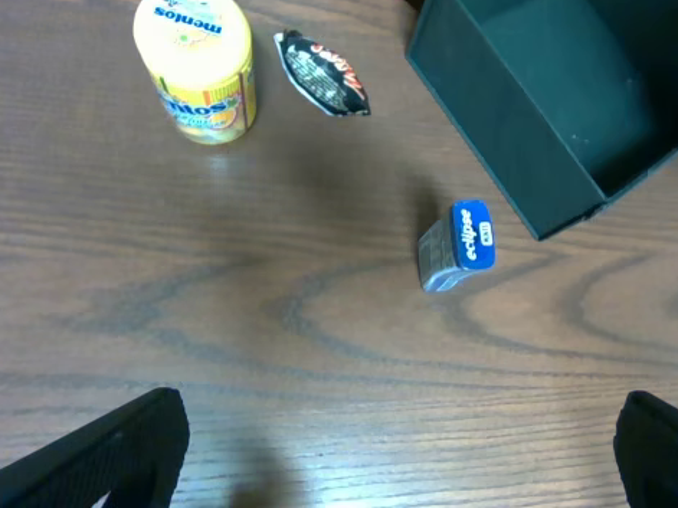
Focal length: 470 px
So is the black snack packet left of the fingers, or right of them? Left.
Ignoring left-right and up-down, how far ahead of the fingers along the tool axis is the lid at column 190, row 28? About 18.5cm.
How far apart sideways are the gripper tips and the lid at column 190, row 28, and in what direction? Left 10.3cm.
Can you tell how far the black snack packet is from the camera? About 32.8cm.
How far is the lid at column 190, row 28 from the tool's pointing line, up or down, in the wrist camera image? Up 7.0cm.
